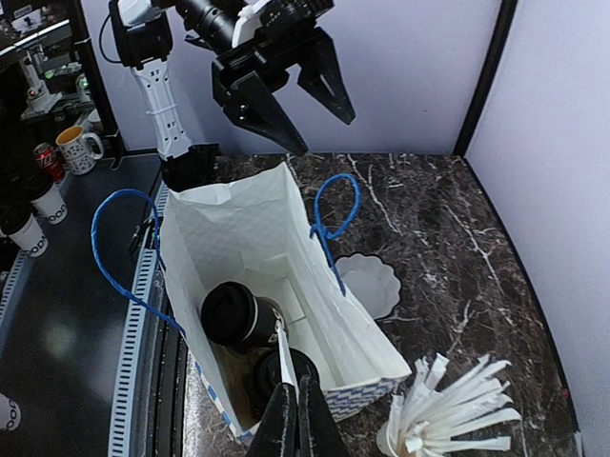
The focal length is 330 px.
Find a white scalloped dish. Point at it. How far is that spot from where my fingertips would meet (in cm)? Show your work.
Where the fingertips would meet: pixel (297, 394), depth ≈ 9.4 cm
White scalloped dish: pixel (366, 281), depth ≈ 59.1 cm
Forward = object depth - fingertip depth = 59.1 - 9.4 = 49.7 cm
Right of the fingertips ≈ 12.9 cm
Down from the fingertips ≈ 4.5 cm
Straight-line distance = √(forward² + right² + down²) = √(49.7² + 12.9² + 4.5²) = 51.5 cm
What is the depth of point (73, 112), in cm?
101.5
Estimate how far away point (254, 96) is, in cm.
23.8
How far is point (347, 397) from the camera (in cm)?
26.7
